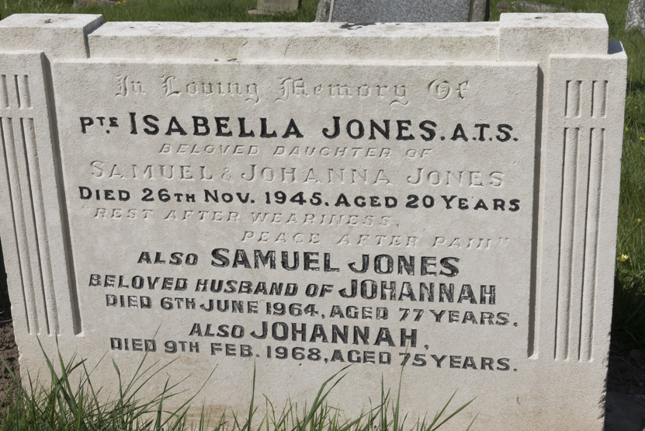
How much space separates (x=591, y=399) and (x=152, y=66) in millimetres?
1616

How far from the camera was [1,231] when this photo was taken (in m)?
2.40

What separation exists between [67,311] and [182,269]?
16.3 inches

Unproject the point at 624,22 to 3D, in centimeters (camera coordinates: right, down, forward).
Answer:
(306, -196, 793)

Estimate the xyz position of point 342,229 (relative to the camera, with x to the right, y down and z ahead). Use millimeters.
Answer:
(59, 41, 2296)

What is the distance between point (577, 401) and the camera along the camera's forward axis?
7.73ft

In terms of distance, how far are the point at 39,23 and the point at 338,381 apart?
1388 mm

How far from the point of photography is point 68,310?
248 cm

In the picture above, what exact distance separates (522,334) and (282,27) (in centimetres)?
115

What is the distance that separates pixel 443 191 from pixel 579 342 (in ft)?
1.99

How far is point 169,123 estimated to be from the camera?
224 cm

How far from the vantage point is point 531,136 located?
2121 millimetres

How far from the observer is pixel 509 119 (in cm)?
211

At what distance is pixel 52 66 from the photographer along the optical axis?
223 centimetres

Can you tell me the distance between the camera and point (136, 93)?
7.28ft

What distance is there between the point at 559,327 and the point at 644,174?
1.83 m

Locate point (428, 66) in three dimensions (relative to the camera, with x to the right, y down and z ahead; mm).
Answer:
(287, -402, 2099)

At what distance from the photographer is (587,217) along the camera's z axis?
7.14ft
